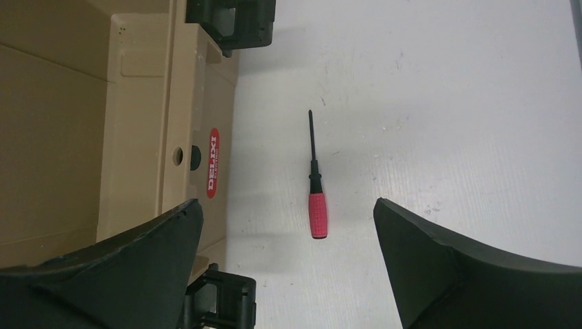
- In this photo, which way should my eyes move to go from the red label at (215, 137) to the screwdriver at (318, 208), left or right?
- Right
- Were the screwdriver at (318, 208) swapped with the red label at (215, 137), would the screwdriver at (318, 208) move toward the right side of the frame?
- No
